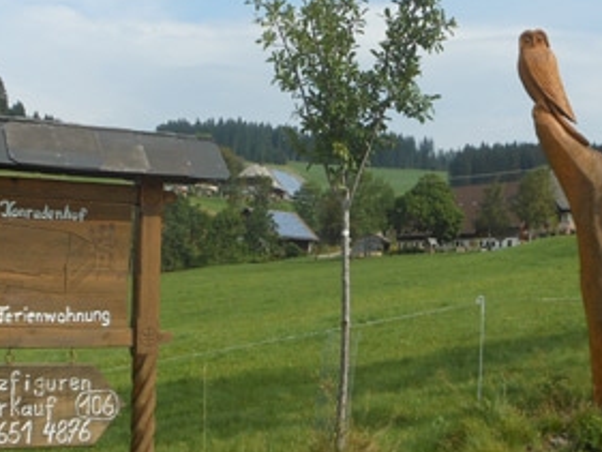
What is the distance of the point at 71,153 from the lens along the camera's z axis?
17.6 ft

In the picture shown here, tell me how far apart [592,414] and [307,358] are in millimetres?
8718

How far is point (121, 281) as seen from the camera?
18.4 ft

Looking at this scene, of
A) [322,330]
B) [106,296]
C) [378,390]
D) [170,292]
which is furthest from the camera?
[170,292]

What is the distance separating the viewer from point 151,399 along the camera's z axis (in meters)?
5.52

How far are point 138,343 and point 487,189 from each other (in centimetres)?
7451

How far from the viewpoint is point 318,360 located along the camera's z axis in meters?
14.9

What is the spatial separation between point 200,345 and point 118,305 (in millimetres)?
14148

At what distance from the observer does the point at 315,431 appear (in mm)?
7297

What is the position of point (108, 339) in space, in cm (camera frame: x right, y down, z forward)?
(-110, 65, 547)

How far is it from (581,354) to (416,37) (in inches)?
247

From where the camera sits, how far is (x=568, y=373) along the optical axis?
10.2 meters

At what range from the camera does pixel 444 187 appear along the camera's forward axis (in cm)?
7038

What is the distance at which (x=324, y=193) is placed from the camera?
7.41 metres

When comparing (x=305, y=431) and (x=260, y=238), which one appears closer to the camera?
(x=305, y=431)

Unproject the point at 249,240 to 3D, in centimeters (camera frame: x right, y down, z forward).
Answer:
(-364, 105, 6774)

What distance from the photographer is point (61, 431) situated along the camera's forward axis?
541cm

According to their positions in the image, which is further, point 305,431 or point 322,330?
point 322,330

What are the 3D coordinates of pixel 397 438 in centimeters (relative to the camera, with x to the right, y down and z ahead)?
(77, 170, 765)

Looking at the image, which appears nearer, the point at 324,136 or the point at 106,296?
the point at 106,296

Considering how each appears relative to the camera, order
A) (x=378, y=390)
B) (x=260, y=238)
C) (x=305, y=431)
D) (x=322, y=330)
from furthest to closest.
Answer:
(x=260, y=238), (x=322, y=330), (x=378, y=390), (x=305, y=431)

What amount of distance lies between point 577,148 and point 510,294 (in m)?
15.5

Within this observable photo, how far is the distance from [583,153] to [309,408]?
14.7 feet
